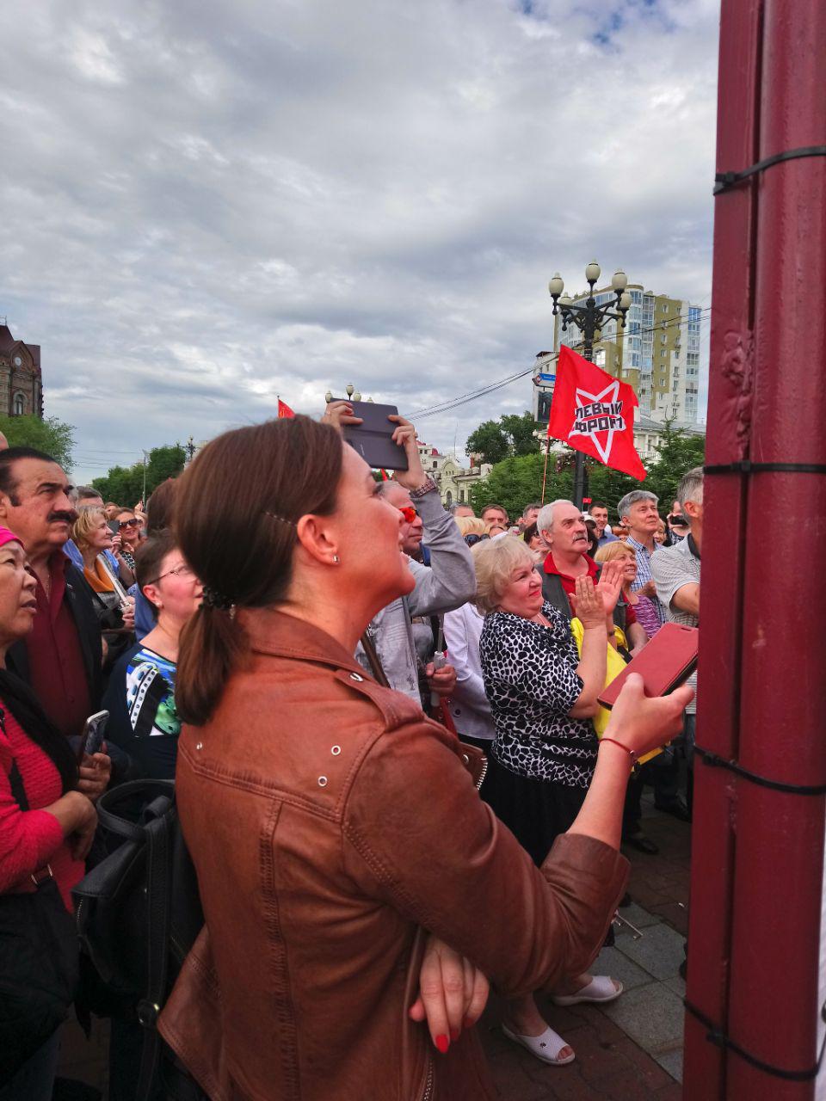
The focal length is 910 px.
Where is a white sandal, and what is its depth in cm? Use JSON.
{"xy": [592, 992], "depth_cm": 281.6}
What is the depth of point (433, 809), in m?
1.31
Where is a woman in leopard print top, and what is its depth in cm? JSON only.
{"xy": [539, 730], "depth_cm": 281.4}
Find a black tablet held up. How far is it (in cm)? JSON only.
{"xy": [374, 436], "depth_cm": 263.1}
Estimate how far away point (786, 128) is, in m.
1.39
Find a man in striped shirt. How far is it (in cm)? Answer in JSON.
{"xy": [650, 621], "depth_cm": 440.7}
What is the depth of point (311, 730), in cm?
135.1
